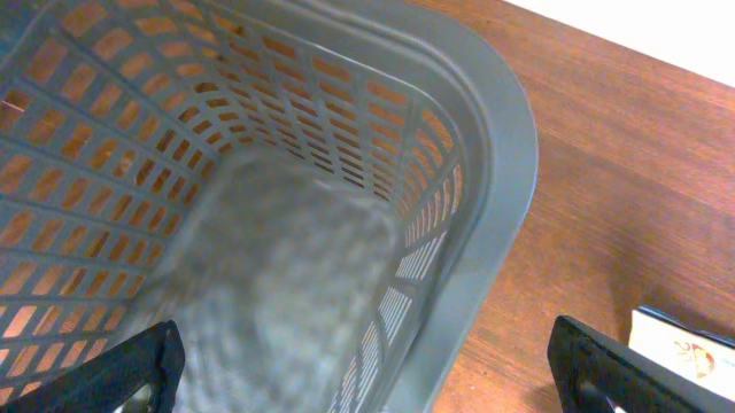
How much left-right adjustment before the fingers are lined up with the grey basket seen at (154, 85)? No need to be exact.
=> left 18 cm
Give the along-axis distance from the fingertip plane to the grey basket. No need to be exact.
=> 25 cm
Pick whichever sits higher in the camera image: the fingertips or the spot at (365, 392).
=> the fingertips
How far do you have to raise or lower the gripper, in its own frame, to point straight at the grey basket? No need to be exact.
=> up 3 cm
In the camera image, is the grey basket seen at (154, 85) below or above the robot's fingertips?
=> above
